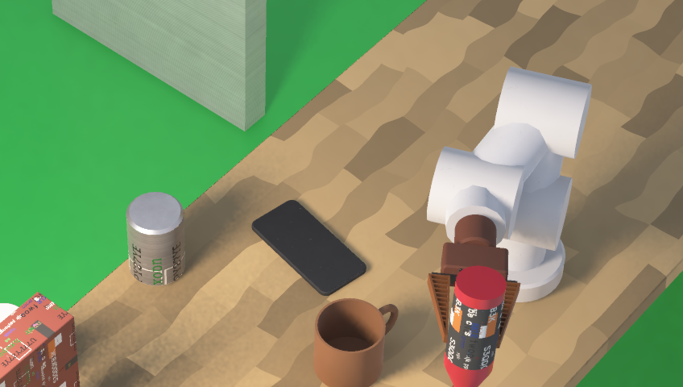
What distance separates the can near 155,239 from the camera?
2.86 m.

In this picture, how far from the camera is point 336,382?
2.82 m.

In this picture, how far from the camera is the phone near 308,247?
2.98 m.

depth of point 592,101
3.19 m.

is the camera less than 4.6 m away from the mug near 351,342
Yes.

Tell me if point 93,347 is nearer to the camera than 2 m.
No.

